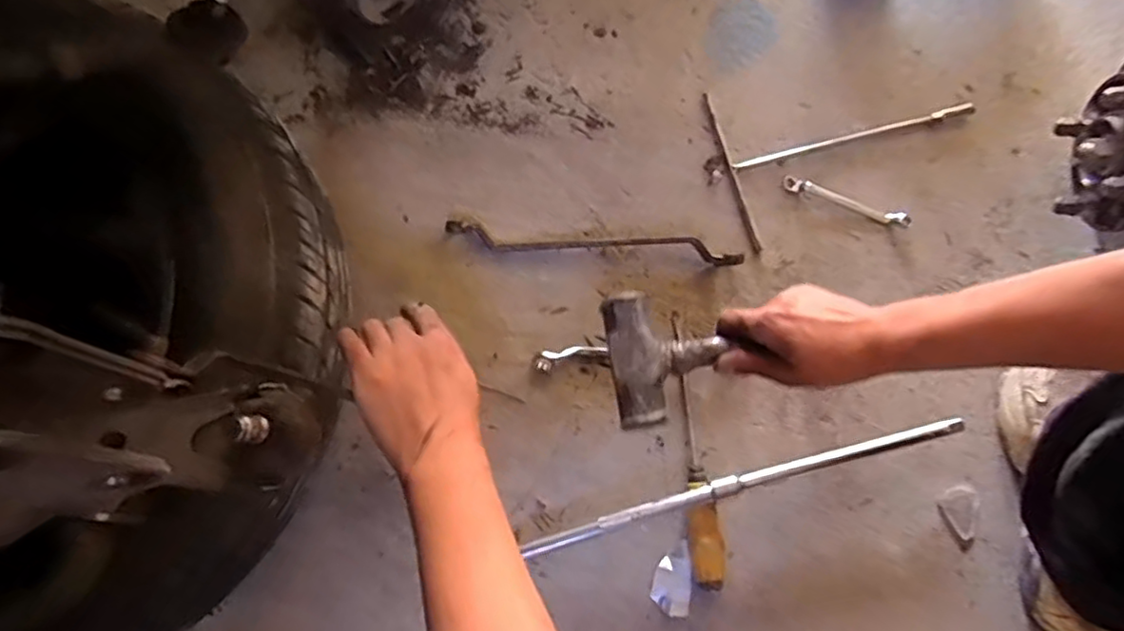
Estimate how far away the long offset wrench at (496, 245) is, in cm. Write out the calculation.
Edge pixels: (445, 231), (745, 256)
Physical span parallel to the image plane: about 30.9 cm
Span in pixels = sqrt((745 - 445)^2 + (256 - 231)^2) = 301 px
Focal length: about 650 px
Depth = focal length * physical span / span in pixels = 650 * 30.9 / 301 = 66.7 cm
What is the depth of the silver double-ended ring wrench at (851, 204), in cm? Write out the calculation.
Edge pixels: (782, 181), (910, 223)
Physical span parallel to the image plane: about 14.5 cm
Span in pixels = sqrt((910 - 782)^2 + (223 - 181)^2) = 135 px
Depth = focal length * physical span / span in pixels = 650 * 14.5 / 135 = 69.8 cm
